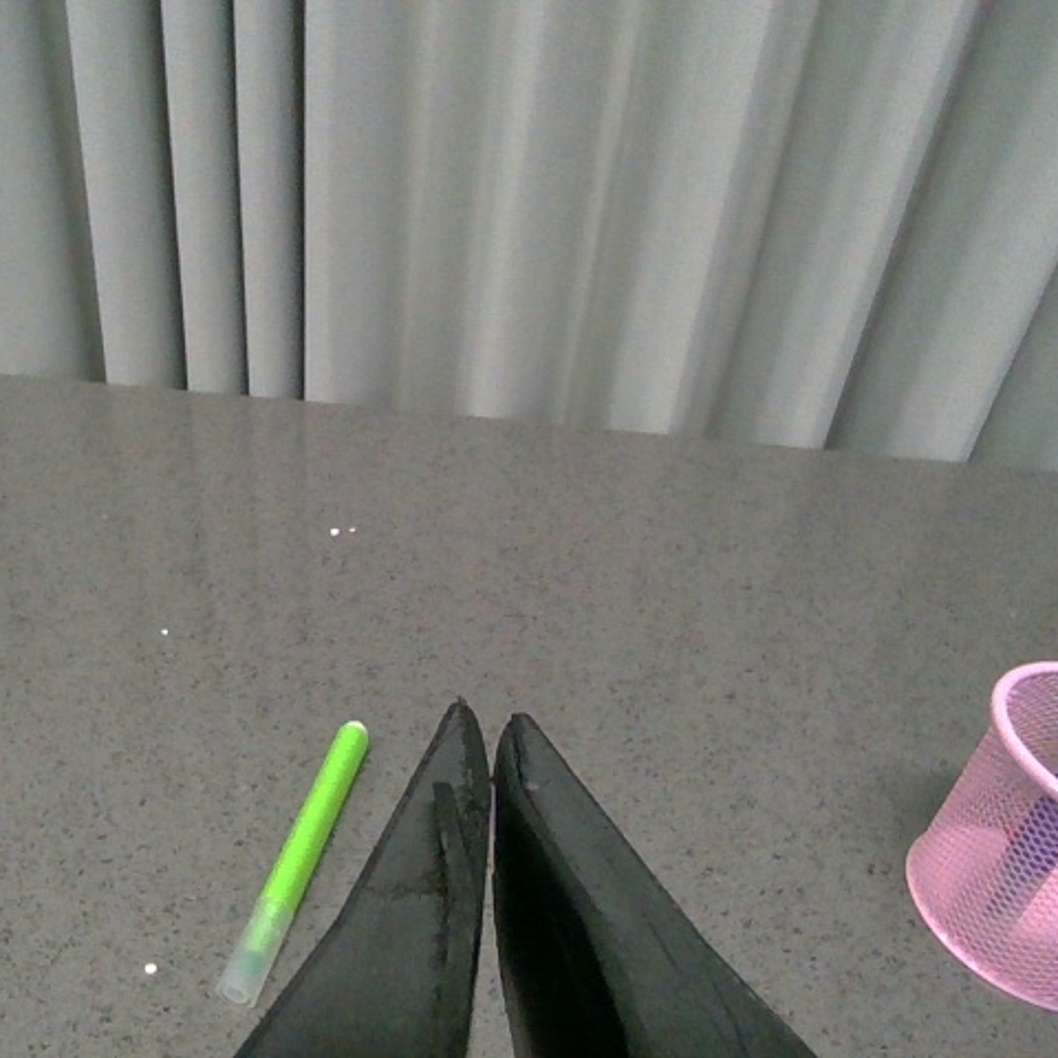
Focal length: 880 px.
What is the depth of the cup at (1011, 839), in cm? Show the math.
True size ≈ 12.0 cm
Endpoints: (1011, 671), (1011, 995)
Apparent size = 995 - 671 = 324 px
Distance from the camera = focal length × true size / apparent size = 880 × 12.0 / 324 = 32.6 cm
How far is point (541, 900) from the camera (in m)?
0.074
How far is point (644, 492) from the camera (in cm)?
62.7
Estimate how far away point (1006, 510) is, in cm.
62.8
